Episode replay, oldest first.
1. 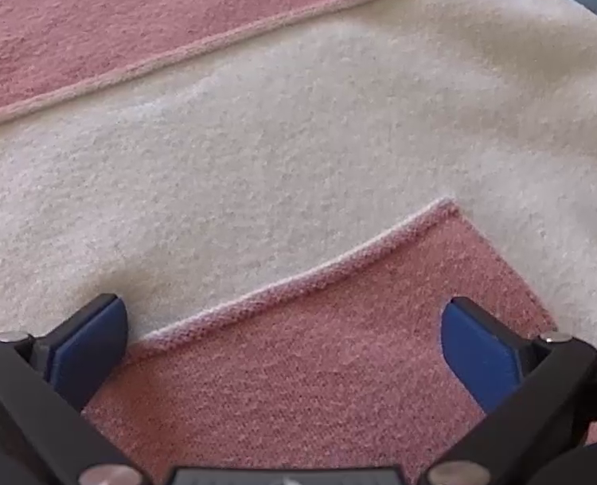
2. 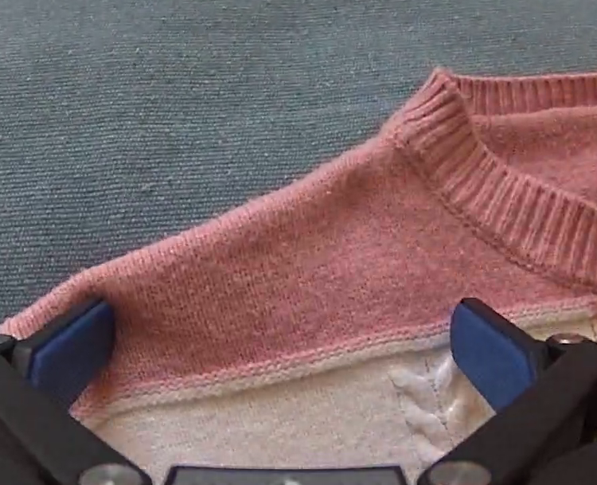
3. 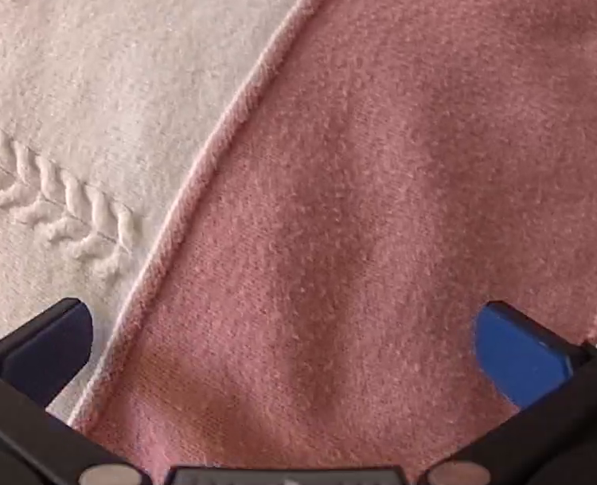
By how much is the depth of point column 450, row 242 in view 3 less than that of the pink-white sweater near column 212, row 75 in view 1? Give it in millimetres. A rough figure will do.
52mm
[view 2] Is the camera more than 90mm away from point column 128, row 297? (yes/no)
yes
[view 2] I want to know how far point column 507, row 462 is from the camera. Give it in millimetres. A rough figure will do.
67mm
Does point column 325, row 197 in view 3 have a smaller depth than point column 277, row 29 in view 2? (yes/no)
yes
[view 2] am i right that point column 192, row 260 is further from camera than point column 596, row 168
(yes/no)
no
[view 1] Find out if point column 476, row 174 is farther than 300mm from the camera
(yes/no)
no
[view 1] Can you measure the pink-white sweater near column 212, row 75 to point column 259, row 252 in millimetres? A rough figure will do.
77mm
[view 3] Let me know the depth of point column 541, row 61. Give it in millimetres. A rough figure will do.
176mm
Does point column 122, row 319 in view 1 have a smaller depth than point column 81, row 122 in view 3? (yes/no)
yes
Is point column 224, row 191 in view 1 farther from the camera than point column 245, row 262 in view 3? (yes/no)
yes
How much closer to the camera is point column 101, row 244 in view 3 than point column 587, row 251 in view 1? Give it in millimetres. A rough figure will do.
37mm
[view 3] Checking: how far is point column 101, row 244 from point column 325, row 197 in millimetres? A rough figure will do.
64mm
